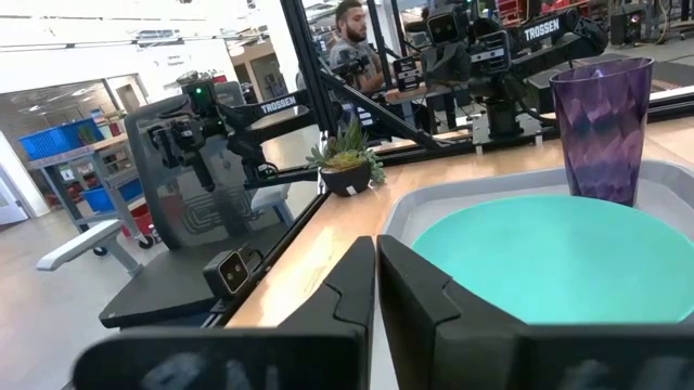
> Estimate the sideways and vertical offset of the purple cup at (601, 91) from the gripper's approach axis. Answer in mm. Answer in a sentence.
Move the gripper 242 millimetres to the right and 31 millimetres up.
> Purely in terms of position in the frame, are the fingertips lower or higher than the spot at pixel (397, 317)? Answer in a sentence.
The fingertips are higher in the frame.
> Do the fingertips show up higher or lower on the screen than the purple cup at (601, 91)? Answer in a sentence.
The fingertips are lower in the photo.
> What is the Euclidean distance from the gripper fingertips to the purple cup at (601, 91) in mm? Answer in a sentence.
The distance from the fingertips to the purple cup at (601, 91) is 359 millimetres.
